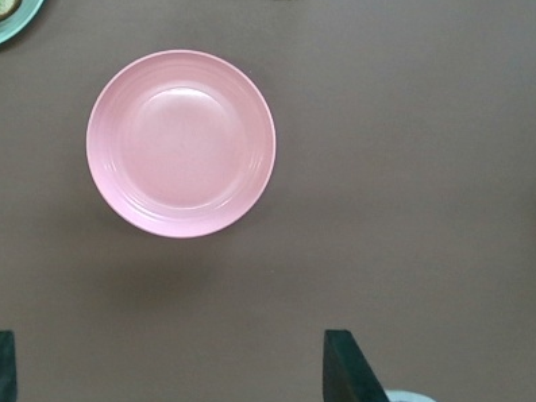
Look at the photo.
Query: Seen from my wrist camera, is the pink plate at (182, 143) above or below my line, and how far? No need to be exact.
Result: up 1 inch
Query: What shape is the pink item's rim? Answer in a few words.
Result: Round, like a circle
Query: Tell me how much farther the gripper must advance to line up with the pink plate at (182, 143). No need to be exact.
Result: 16 inches
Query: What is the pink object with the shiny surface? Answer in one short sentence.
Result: It is a plate.
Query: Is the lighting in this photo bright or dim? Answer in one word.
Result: Dim
